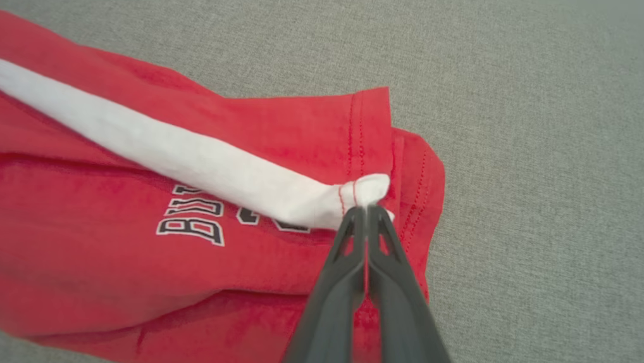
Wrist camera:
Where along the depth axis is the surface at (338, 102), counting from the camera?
~0.149 m
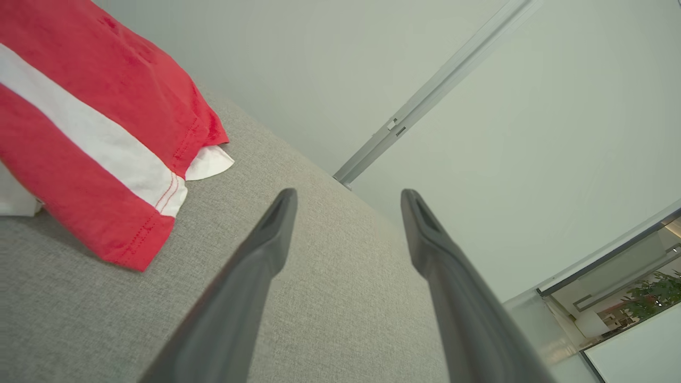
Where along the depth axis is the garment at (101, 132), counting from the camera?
~0.174 m
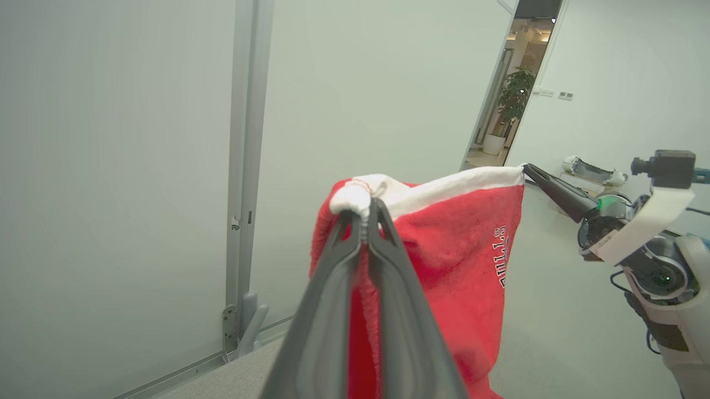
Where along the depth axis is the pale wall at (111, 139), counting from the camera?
~0.431 m
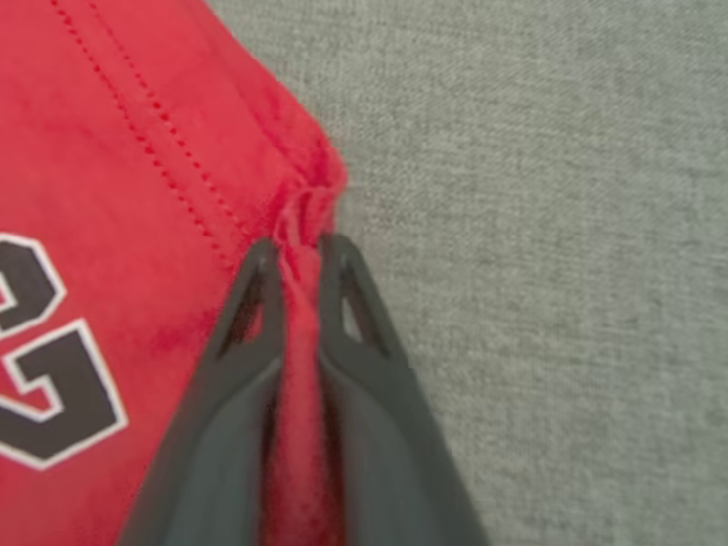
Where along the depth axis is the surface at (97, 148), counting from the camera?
~0.121 m
